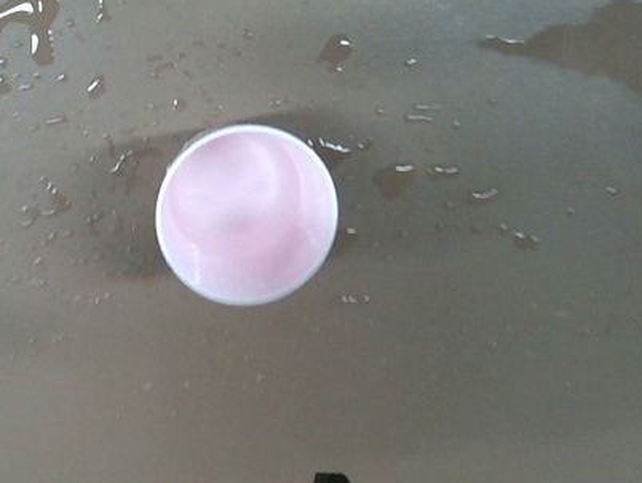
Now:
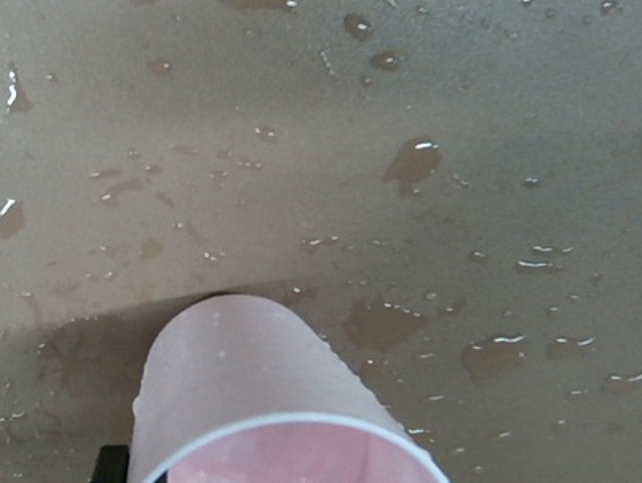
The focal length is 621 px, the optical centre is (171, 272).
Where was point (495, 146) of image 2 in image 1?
[386, 40]
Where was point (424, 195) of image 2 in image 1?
[343, 72]
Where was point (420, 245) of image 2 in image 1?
[343, 104]
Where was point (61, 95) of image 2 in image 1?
[128, 11]
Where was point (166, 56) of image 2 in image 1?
out of view
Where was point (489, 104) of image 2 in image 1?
[380, 14]
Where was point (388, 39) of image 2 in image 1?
out of view
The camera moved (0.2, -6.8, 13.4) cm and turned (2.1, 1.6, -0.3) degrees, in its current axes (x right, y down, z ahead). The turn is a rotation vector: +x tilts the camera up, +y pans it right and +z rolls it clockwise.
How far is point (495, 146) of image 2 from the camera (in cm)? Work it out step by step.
Match in image 1: (386, 40)
Lens distortion: small
Without the rotation = (386, 40) rotated by (-2.1, -1.6, 0.3) degrees = (365, 69)
Disparity in x = 365 − 495 = -130 px
Pixels from centre = 365 − 171 = 194 px
Depth = (focal length × move right − pixels from centre × move ahead) / disparity = (621 × 0.2 − 194 × 13.4) / (-130) = (124.2 − 2599.6) / (-130) = -2475.4 / (-130) = 19.0 cm
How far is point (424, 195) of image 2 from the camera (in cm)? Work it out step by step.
Match in image 1: (343, 72)
Lens distortion: small
Without the rotation = (343, 72) rotated by (-2.1, -1.6, 0.3) degrees = (324, 99)
Disparity in x = 324 − 424 = -100 px
Pixels from centre = 324 − 171 = 153 px
Depth = (focal length × move right − pixels from centre × move ahead) / disparity = (621 × 0.2 − 153 × 13.4) / (-100) = (124.2 − 2050.2) / (-100) = -1926 / (-100) = 19.3 cm
